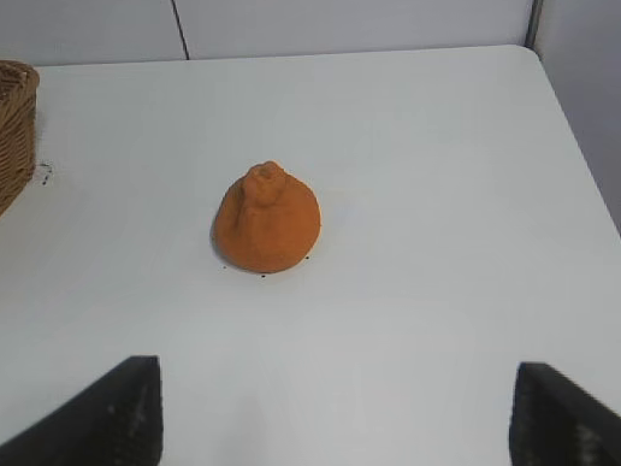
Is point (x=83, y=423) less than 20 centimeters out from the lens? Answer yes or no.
yes

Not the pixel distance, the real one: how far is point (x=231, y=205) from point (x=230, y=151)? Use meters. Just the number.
0.124

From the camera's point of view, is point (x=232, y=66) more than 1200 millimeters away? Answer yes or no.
no

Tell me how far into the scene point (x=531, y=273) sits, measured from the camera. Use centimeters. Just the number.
45.7

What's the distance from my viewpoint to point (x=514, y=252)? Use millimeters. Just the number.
474

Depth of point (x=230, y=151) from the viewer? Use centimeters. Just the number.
59.0

